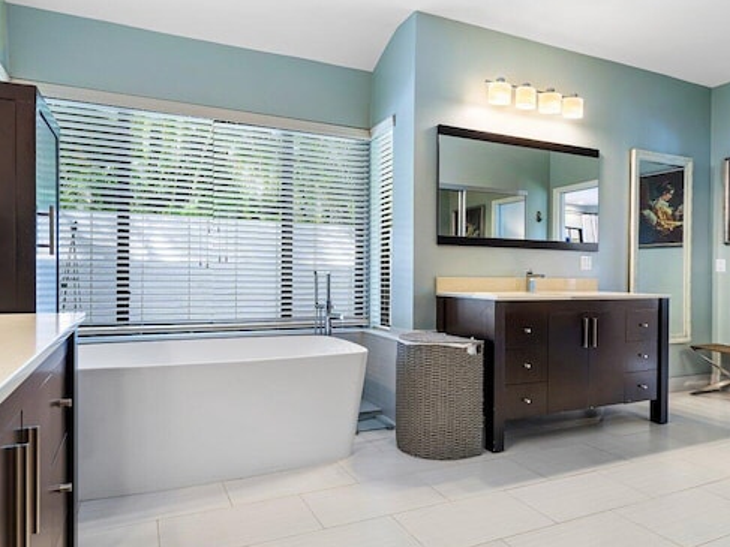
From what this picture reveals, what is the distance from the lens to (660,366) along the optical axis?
11.3ft

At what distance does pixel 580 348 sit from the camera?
10.1ft

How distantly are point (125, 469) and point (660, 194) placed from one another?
178 inches

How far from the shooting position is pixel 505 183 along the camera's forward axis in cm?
357

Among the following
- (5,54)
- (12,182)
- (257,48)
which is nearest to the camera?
(12,182)

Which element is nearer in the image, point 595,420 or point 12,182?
point 12,182

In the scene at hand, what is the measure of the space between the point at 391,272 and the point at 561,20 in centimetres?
208

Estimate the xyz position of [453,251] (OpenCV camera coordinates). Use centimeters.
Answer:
(60, -15, 337)

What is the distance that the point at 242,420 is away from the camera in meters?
2.33

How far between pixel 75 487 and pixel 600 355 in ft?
9.70

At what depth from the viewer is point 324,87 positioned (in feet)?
11.7

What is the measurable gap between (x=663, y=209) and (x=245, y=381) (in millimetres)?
3888

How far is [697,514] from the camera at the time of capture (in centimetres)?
216

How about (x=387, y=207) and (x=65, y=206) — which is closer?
(x=65, y=206)

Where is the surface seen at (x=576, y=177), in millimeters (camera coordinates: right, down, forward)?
(1607, -734, 3847)

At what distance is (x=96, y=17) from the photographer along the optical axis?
2870 mm

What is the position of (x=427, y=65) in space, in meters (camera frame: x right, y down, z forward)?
(0.41, -1.39, 3.27)

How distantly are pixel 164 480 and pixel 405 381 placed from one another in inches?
53.7

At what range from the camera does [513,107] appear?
3.62 m

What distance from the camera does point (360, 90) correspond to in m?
3.71

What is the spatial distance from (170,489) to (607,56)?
14.2 ft

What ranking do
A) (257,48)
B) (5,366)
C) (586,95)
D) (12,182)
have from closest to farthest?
1. (5,366)
2. (12,182)
3. (257,48)
4. (586,95)
